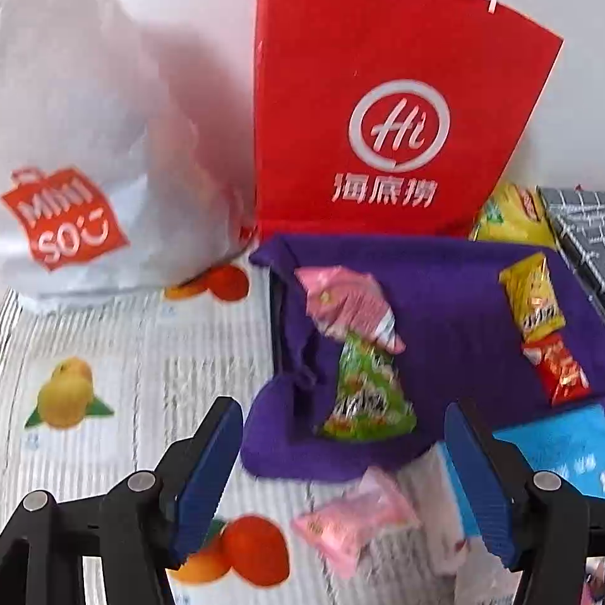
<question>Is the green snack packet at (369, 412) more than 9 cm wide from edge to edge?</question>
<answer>No.</answer>
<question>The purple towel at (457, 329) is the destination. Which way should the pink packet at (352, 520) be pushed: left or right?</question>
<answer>Right.</answer>
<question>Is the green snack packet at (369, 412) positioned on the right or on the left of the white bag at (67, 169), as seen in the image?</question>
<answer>Right.</answer>
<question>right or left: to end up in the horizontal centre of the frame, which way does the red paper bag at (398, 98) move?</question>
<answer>Left.</answer>
